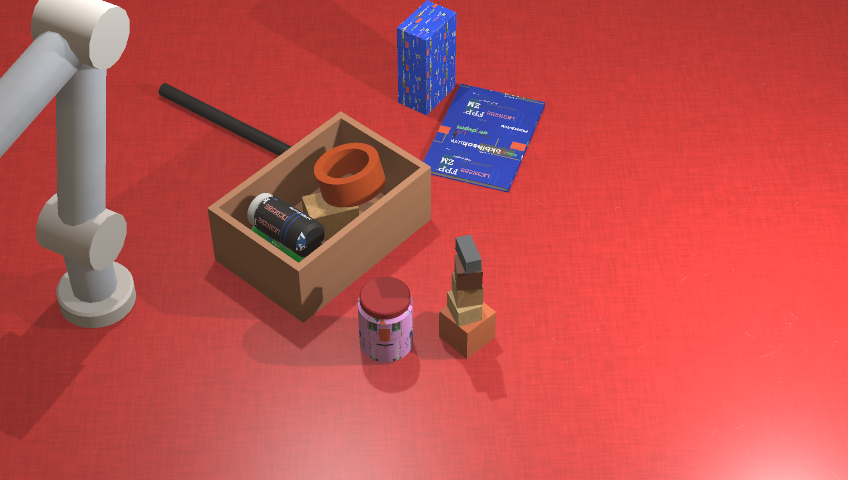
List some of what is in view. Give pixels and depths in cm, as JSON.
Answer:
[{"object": "jar", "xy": [385, 319], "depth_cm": 227.9}, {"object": "block", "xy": [467, 333], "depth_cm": 231.4}]

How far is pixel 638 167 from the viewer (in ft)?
8.677

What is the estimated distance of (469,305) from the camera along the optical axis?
90.79 inches

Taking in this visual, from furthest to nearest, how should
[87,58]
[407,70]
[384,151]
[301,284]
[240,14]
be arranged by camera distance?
[240,14] > [407,70] > [384,151] > [301,284] > [87,58]

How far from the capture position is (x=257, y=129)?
2677mm

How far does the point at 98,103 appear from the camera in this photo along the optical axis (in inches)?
85.87

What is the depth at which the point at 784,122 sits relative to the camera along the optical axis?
2.722 meters

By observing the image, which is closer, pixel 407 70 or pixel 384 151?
pixel 384 151

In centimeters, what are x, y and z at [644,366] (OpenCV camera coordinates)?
(33.4, 19.2, 234.8)

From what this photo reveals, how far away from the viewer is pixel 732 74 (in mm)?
2810

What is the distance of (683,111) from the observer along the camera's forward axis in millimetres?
2742

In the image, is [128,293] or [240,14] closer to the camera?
[128,293]

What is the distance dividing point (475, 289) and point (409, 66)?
0.556m

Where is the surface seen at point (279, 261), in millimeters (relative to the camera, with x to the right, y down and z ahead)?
(-219, 33, 2346)

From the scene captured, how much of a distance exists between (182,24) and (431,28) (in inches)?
21.49

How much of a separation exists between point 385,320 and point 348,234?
17.1 cm

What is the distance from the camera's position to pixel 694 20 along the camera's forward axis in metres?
2.916

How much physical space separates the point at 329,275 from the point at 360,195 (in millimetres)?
147
